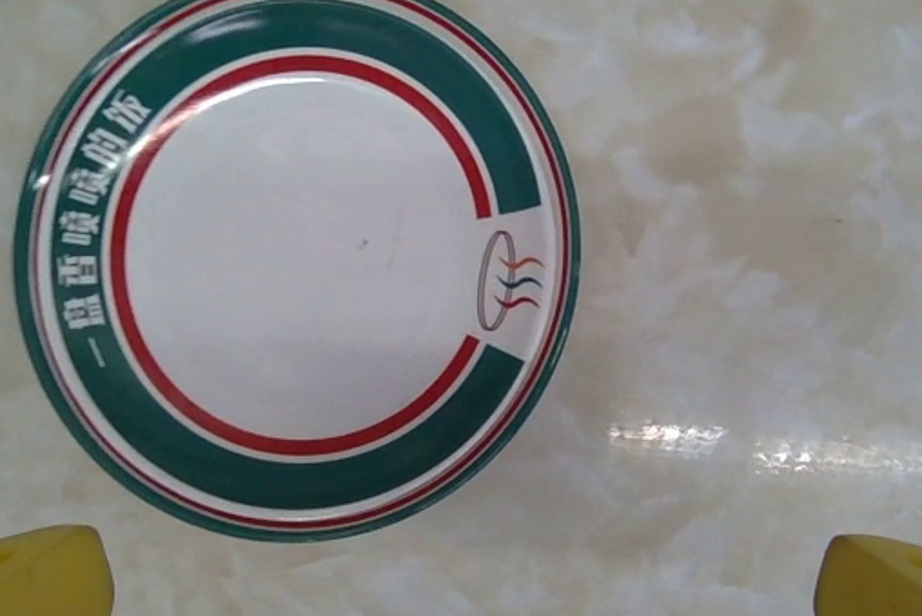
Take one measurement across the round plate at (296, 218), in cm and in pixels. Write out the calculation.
Physical size ≈ 19.7 cm
Edges: (15, 254), (578, 254)
Size in pixels = 578 - 15 = 563 px
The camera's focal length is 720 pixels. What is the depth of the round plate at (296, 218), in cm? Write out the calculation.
Depth = focal length · physical size / size in pixels = 720 · 19.7 / 563 = 25.2 cm
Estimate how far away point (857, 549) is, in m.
0.086
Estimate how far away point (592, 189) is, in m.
0.271
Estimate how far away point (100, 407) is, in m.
0.248
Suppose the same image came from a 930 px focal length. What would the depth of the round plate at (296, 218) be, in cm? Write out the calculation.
Depth = focal length · physical size / size in pixels = 930 · 19.7 / 563 = 32.5 cm
